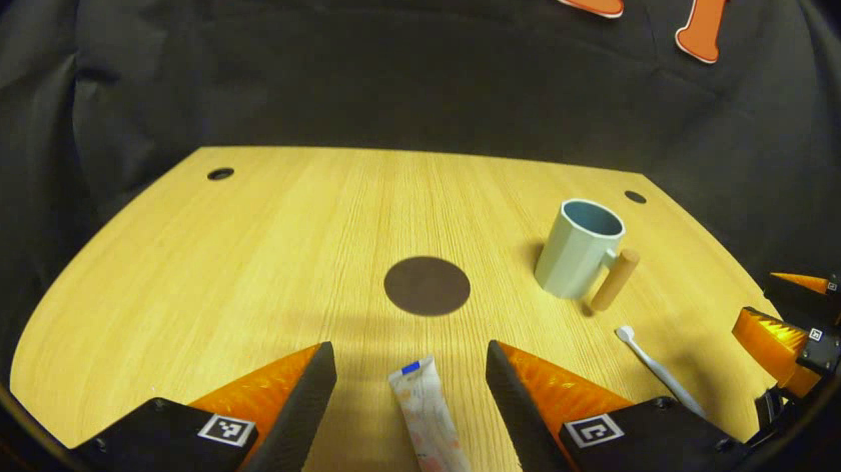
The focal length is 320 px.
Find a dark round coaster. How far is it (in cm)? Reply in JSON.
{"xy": [427, 285], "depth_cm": 32.1}
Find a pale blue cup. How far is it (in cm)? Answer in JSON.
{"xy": [577, 247], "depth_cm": 27.2}
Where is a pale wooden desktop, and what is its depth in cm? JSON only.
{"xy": [250, 245], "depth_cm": 35.4}
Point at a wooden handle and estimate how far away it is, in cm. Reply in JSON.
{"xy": [614, 281], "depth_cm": 24.5}
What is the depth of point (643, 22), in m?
0.41
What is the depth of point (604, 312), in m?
0.29
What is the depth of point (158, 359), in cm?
19.1
